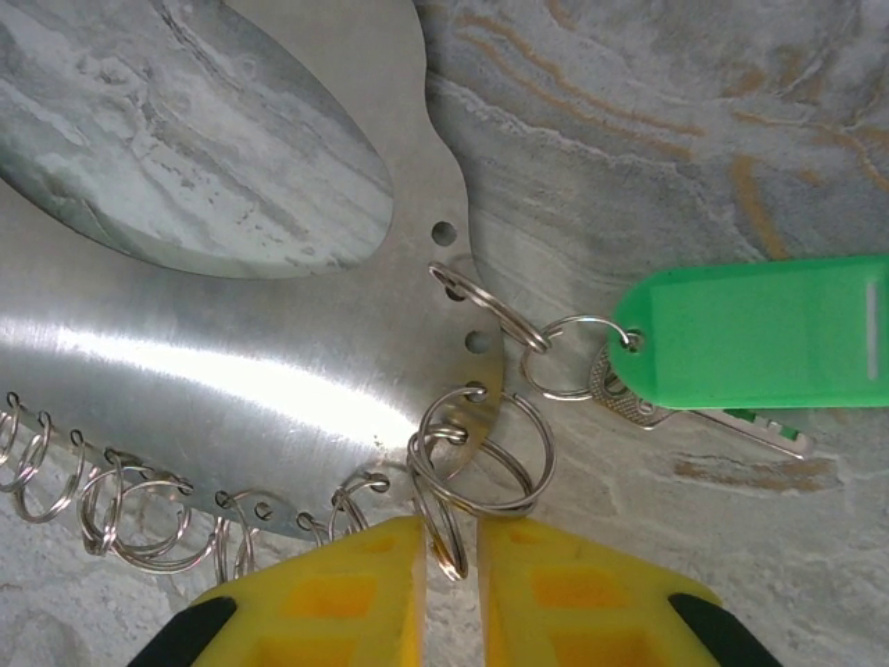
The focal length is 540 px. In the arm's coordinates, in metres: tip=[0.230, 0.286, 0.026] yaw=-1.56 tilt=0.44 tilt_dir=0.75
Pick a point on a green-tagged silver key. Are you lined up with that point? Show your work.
Green-tagged silver key: pixel (629, 398)
Spot straight below the gripper: (466, 516)
Offset right in the image ~ 0.028 m
Offset up in the image ~ 0.024 m
Image right, in the arm's axes = (cos(yaw), sin(yaw)) = (cos(-1.56), sin(-1.56)) = (0.011, -1.000)
Image up, in the arm's axes = (-sin(yaw), cos(yaw)) = (1.000, 0.011)
Move = offset right * image right + offset up * image up = 0.028 * (0.011, -1.000) + 0.024 * (1.000, 0.011) = (0.024, -0.028) m
Target = tip + move = (0.230, 0.286) + (0.024, -0.028) = (0.254, 0.258) m
Length of the move = sqrt(0.024**2 + (-0.028)**2) = 0.037 m
Lined up (within 0.02 m)? 0.037 >= 0.02, so no
